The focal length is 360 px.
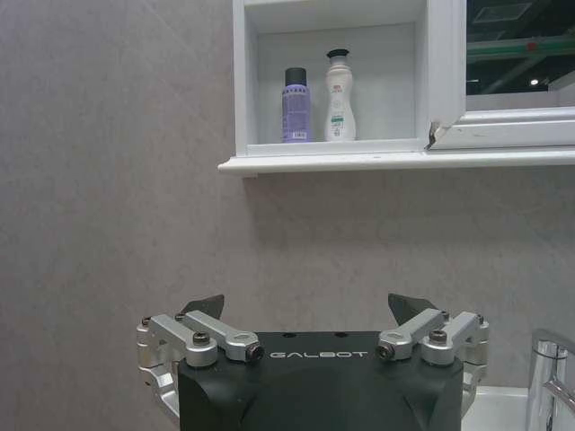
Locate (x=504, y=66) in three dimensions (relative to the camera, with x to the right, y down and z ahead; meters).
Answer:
(0.330, -0.235, 0.538)

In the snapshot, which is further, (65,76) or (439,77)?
(65,76)

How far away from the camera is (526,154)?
0.48 meters

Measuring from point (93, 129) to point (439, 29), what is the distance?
24.06 inches

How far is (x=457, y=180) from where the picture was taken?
58.9cm

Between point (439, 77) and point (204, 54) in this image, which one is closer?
point (439, 77)

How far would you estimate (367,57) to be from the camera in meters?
0.61

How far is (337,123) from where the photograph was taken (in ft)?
1.78

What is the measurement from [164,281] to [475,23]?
669mm

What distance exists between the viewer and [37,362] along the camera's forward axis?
69.1cm

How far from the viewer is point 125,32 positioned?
64.8 centimetres

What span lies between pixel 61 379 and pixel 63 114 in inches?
20.25

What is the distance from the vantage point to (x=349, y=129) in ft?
1.79

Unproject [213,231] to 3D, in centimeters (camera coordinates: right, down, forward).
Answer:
(-13.7, 2.0, 64.0)

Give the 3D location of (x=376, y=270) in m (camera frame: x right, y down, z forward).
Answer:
(0.150, 0.087, 0.610)

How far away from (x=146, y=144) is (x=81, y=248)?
0.24 metres

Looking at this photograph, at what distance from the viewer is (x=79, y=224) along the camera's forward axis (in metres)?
0.67

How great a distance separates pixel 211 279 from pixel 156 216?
0.15 m

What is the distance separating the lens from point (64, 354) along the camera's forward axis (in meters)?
0.68

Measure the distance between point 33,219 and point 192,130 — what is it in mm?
360

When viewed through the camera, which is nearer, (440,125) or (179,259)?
(440,125)
